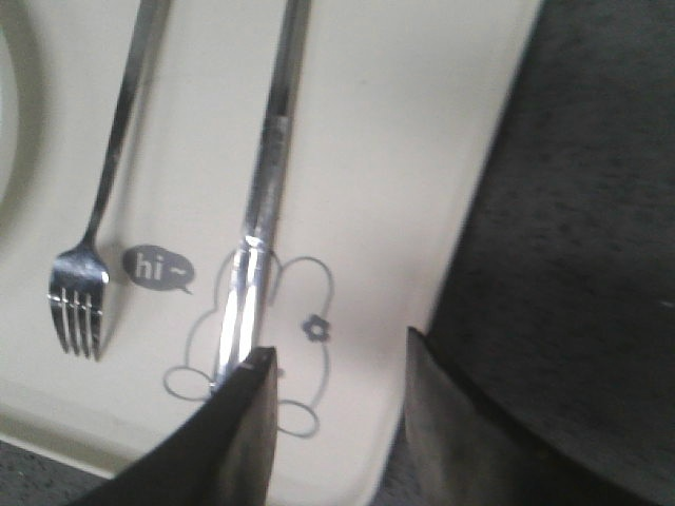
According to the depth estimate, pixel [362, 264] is 20.3 centimetres from the camera.
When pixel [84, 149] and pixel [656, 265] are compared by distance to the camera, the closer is pixel [656, 265].
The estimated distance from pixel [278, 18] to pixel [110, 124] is 8.2 centimetres.
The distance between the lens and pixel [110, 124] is 21.7 centimetres.
